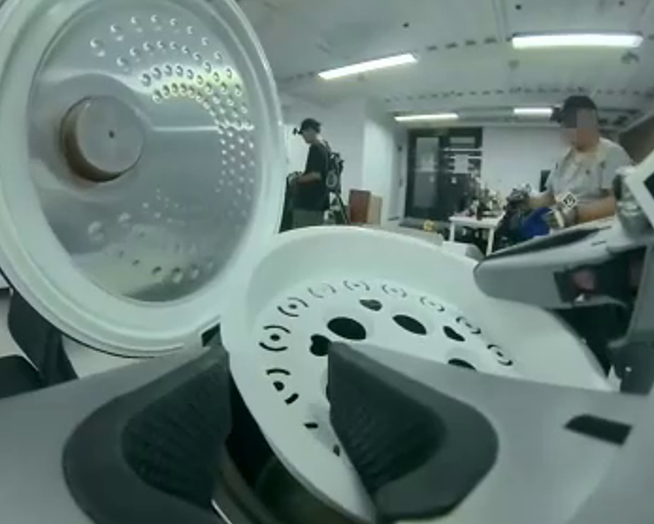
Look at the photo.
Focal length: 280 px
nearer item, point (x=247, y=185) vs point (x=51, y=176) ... point (x=51, y=176)
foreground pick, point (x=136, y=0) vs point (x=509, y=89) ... point (x=136, y=0)
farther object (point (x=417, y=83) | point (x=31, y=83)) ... point (x=417, y=83)
